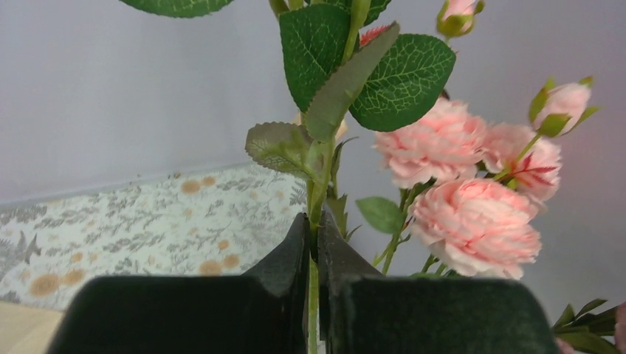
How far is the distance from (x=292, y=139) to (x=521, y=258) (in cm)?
16.5

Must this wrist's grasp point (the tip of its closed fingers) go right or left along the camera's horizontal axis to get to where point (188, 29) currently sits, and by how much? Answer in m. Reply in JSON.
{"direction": "left", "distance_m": 0.201}

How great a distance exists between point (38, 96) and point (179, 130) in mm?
218

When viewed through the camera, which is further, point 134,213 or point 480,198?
point 134,213

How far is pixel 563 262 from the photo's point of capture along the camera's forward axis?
25.5 cm

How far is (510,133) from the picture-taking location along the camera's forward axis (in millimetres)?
217

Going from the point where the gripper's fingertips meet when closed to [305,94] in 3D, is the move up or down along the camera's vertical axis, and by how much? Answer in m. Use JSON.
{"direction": "up", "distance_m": 0.044}

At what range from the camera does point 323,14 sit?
89 millimetres

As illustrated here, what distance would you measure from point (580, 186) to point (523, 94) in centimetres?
8.6

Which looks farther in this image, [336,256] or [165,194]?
[165,194]

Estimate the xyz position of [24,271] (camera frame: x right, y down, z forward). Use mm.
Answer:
(-491, 153, 533)

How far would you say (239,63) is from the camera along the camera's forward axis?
0.576m

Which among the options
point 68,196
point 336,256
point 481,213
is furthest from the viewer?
point 68,196

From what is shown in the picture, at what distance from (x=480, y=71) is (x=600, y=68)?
0.309ft

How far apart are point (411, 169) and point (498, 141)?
0.065m

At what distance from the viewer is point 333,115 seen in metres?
0.095

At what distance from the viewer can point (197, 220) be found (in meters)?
0.641

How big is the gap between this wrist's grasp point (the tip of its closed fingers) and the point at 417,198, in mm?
98

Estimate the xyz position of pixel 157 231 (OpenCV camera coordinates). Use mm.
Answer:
(-307, 98, 615)

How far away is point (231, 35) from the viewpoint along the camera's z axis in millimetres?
534

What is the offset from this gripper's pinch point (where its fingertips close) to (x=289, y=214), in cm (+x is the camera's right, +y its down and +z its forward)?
(-5.5, 5.5, 53.5)

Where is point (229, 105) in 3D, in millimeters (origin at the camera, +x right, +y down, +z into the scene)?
(-173, -149, 636)

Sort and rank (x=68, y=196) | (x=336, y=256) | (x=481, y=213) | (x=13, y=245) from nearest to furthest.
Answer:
(x=336, y=256) < (x=481, y=213) < (x=13, y=245) < (x=68, y=196)

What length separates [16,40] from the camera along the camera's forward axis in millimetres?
434

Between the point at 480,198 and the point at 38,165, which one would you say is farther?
the point at 38,165

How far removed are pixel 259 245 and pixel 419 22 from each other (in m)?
0.466

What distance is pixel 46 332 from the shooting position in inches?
18.88
